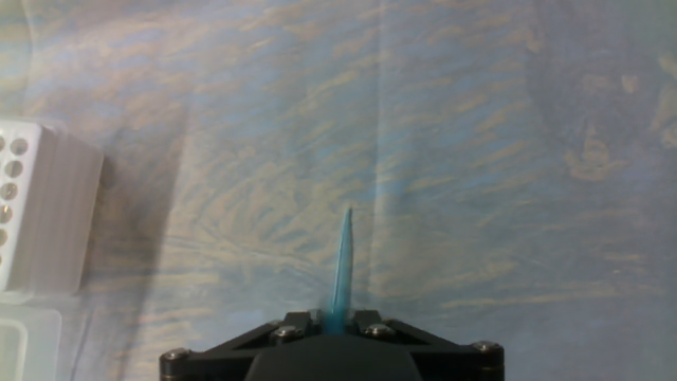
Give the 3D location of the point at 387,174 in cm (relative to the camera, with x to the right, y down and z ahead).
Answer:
(2.6, -0.7, 27.4)

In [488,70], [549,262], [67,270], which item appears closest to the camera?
[67,270]

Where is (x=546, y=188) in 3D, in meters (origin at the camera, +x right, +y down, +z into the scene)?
(0.117, 0.002, 0.275)

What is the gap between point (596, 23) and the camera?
0.295 m

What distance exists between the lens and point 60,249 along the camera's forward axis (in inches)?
9.40

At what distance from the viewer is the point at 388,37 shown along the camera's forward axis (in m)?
0.289

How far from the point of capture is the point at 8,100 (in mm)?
276

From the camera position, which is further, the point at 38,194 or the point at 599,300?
the point at 599,300

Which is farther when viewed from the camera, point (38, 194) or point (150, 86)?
point (150, 86)

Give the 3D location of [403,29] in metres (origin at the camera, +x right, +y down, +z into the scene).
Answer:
(0.038, -0.095, 0.291)

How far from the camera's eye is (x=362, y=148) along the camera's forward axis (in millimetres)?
276

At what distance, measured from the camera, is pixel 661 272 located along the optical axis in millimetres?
267

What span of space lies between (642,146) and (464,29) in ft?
0.409

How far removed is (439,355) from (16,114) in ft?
0.902

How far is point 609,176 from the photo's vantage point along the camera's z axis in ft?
0.909

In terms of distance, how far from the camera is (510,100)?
28.4cm

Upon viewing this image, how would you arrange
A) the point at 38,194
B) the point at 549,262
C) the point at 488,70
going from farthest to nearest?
the point at 488,70 → the point at 549,262 → the point at 38,194

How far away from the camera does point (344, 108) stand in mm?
281

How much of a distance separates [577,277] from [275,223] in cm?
17.0

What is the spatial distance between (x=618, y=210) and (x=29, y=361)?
1.086 feet

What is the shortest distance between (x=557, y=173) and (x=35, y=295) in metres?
0.278

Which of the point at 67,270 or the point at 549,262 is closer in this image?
the point at 67,270

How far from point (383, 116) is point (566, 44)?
0.398 feet
